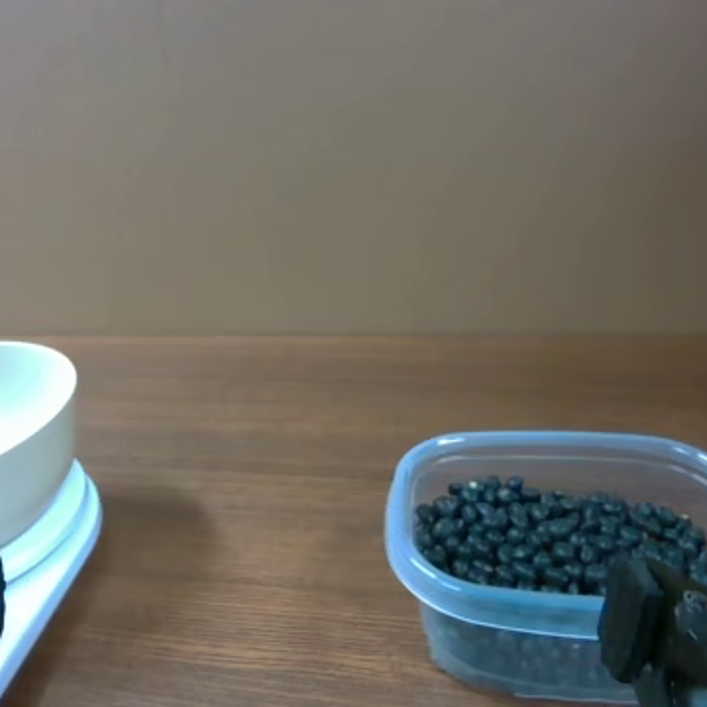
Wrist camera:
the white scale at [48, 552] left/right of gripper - Left.
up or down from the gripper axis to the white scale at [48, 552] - Down.
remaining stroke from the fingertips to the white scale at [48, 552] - 7.5 inches.
